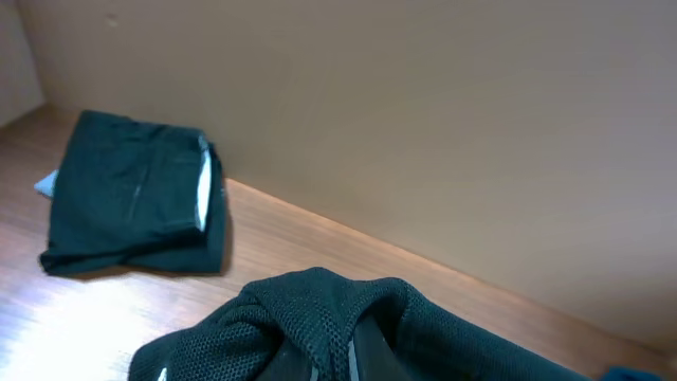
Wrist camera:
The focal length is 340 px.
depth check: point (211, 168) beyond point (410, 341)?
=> yes
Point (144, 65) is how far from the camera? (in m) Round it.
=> 0.61 meters
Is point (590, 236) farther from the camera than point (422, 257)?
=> no
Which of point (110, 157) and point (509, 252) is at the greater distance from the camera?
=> point (509, 252)
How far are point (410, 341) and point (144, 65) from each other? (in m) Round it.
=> 0.69 meters
